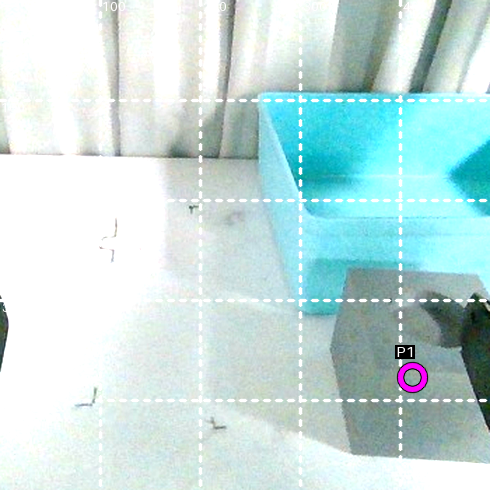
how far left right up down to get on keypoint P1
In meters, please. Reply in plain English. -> Move the gripper 0.126 metres right and 0.181 metres down.
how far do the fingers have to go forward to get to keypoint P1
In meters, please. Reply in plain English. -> Around 0.138 metres forward.
